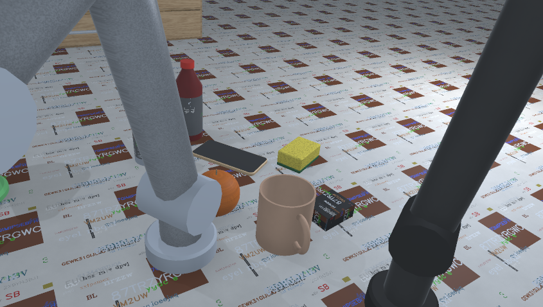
> So how far away from us is the phone at [230, 157] in this picture? No need to be exact.
Approx. 34 inches
> So how far away from us is the sponge at [298, 154] in this picture? No need to be exact.
Approx. 33 inches
> So how far away from us is the bottle at [191, 98] in this picture? No need to be exact.
Approx. 34 inches
> So how far away from us is the spot at pixel [2, 185] in this picture? No need to be exact.
Approx. 28 inches
> So how far away from us is the box at [331, 208] in this picture? No need to be exact.
Approx. 28 inches
